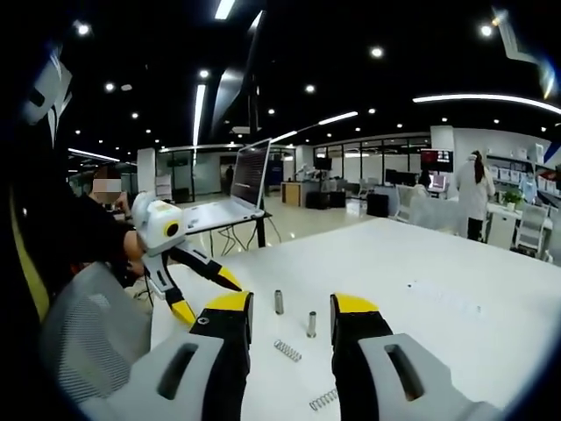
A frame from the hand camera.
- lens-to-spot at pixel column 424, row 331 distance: 8.9 inches.
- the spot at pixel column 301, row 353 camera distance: 9.4 inches.
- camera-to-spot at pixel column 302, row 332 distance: 11.3 inches.
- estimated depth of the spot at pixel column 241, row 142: 219.7 inches.
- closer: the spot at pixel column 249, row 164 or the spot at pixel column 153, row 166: The spot at pixel column 249, row 164.
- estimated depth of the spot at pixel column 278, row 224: 150.3 inches.
